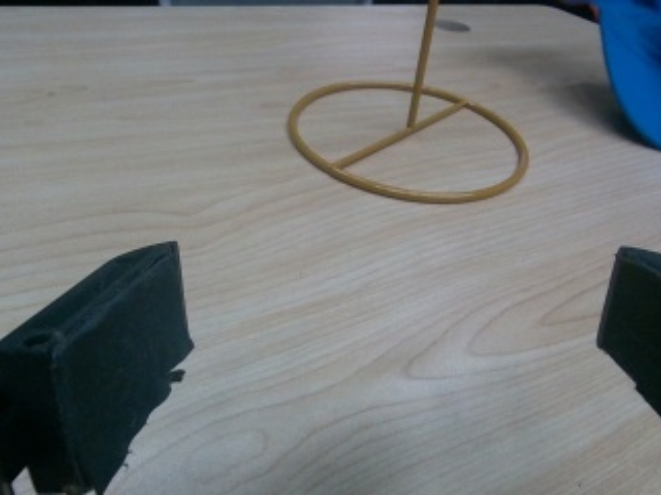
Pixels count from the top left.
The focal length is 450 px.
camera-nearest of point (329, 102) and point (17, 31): point (329, 102)
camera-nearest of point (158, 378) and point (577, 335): point (158, 378)
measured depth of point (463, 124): 319 mm
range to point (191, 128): 281 mm
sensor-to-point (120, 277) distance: 75 mm
